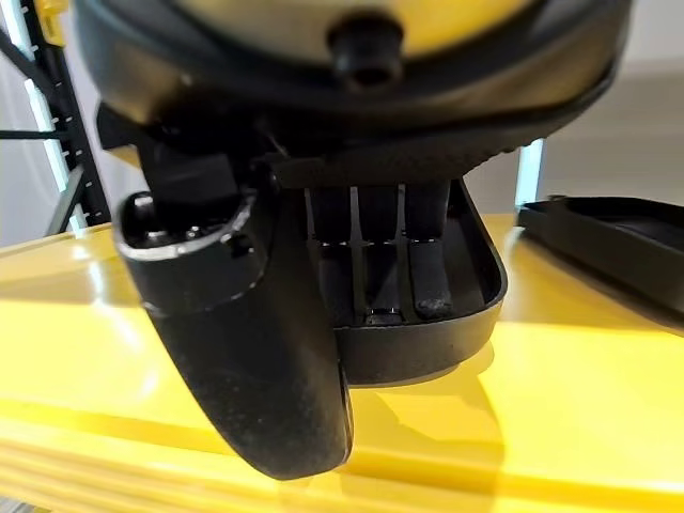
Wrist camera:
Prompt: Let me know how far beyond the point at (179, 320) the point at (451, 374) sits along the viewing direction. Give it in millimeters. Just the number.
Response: 95

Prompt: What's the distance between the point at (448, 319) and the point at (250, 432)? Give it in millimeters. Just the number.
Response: 75

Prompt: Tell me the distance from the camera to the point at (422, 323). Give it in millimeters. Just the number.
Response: 111

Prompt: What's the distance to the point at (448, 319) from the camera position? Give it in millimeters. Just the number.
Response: 113

